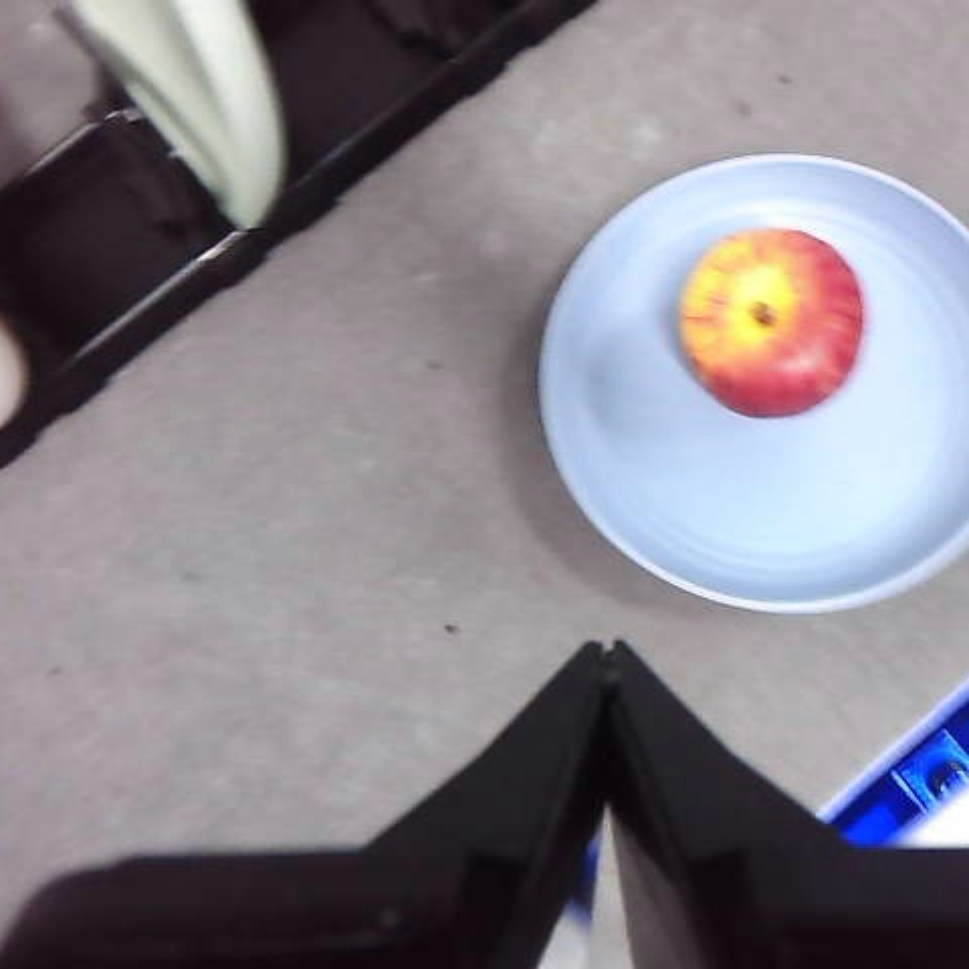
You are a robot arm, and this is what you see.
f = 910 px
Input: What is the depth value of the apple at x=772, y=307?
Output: 0.348 metres
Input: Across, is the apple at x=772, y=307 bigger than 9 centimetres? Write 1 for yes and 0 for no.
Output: 0
